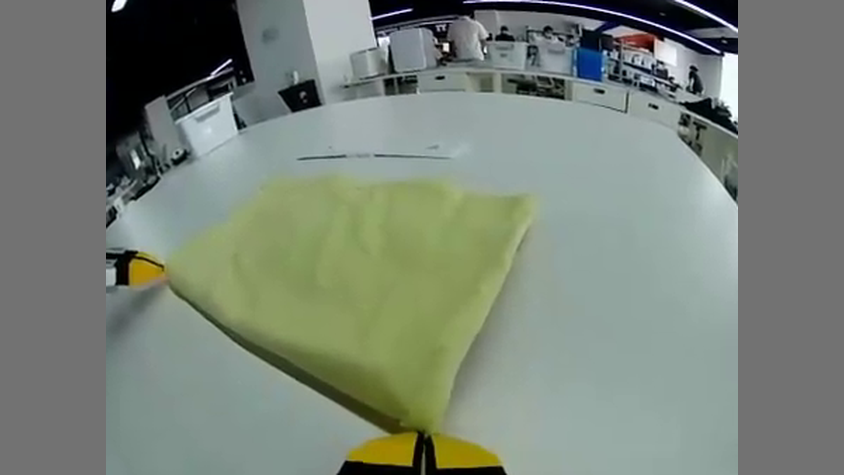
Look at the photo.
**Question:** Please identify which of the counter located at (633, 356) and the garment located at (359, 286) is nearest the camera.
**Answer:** The counter.

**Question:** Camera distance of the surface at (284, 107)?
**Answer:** 1808 millimetres.

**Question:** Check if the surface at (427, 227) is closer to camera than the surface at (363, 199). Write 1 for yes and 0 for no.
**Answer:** 1

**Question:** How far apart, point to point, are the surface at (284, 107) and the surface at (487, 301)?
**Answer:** 2164 millimetres.

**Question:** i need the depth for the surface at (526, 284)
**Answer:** 179 millimetres.

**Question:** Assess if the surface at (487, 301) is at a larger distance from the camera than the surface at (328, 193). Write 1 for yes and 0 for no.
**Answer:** 0

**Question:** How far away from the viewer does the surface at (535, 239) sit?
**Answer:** 216 millimetres.

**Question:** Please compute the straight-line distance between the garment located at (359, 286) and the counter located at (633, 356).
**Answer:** 177 millimetres.

